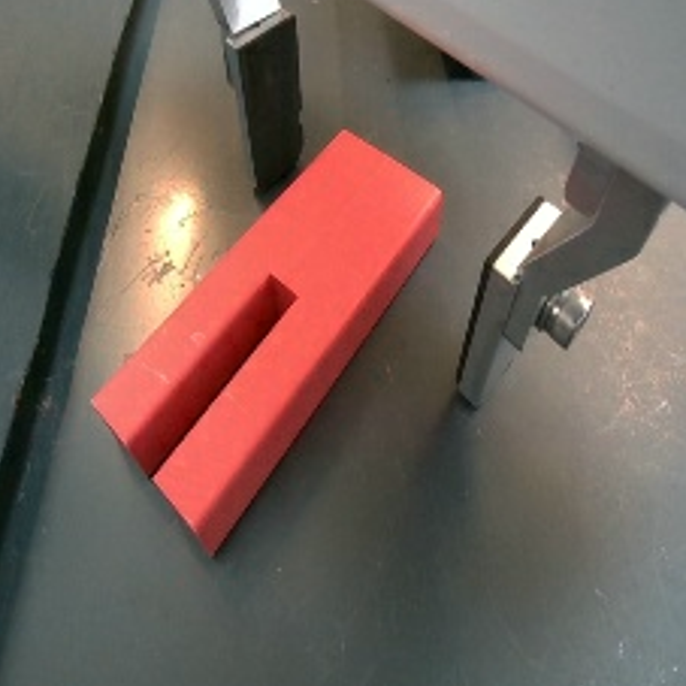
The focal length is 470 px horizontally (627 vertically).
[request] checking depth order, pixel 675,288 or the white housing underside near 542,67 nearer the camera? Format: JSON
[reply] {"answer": "white housing underside near 542,67"}
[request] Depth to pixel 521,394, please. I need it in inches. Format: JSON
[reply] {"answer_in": 5.1}
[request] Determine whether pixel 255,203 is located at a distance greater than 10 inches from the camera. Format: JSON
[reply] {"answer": false}
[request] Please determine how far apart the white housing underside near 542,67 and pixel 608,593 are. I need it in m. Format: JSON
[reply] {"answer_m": 0.090}
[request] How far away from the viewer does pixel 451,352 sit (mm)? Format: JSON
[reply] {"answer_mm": 136}
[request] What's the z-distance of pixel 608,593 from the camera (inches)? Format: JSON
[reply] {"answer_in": 4.2}
